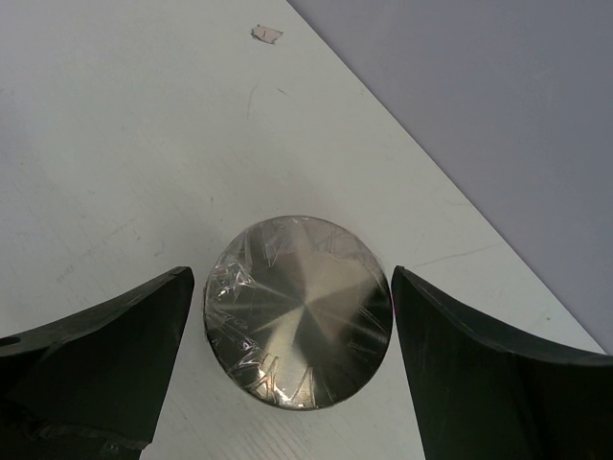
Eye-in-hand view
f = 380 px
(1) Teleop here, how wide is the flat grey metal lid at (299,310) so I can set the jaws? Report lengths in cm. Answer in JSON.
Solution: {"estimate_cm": 6.6}
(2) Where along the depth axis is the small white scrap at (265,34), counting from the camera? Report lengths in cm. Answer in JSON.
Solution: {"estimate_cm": 37.3}
